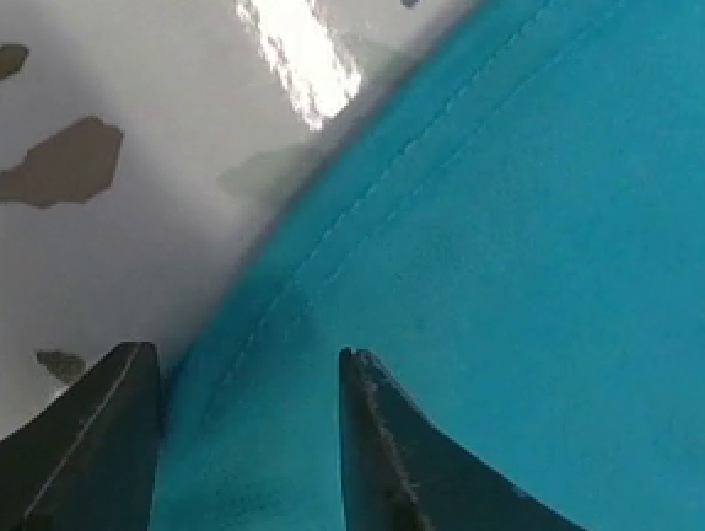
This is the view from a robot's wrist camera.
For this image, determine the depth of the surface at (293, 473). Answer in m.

0.172 metres

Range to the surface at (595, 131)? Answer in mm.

167 millimetres

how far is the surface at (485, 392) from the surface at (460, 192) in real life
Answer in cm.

3.9 centimetres

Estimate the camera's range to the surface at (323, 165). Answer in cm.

15.4 centimetres

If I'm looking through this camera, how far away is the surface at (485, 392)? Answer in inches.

7.1 inches

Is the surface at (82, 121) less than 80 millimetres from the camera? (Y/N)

N

